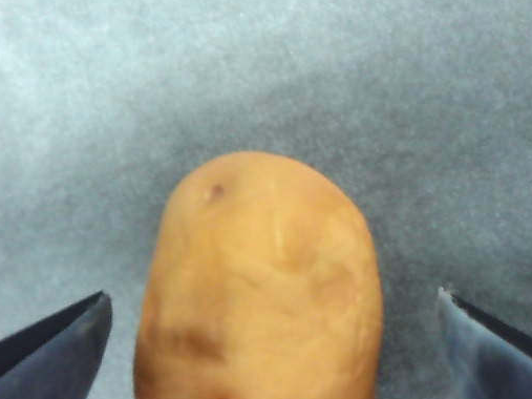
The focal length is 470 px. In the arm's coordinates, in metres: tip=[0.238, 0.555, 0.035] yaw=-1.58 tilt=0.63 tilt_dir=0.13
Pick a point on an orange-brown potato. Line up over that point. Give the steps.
Orange-brown potato: pixel (264, 308)
Going straight down, the gripper lands at: (281, 302)
Error right in the picture ≈ -0.001 m
Error up in the picture ≈ -0.004 m
Picture right, in the arm's axes = (cos(yaw), sin(yaw)) = (cos(-1.58), sin(-1.58)) = (-0.009, -1.000)
Picture up, in the arm's axes = (-sin(yaw), cos(yaw)) = (1.000, -0.009)
Move = error right × picture right + error up × picture up = -0.001 × (-0.009, -1.000) + (-0.004) × (1.000, -0.009) = (-0.004, 0.001) m
Goal = tip + move = (0.238, 0.555) + (-0.004, 0.001) = (0.234, 0.556) m
Length of the move = √((-0.004)² + 0.001²) = 0.004 m
Already lined up (within 0.02 m)? 0.004 < 0.02, so yes
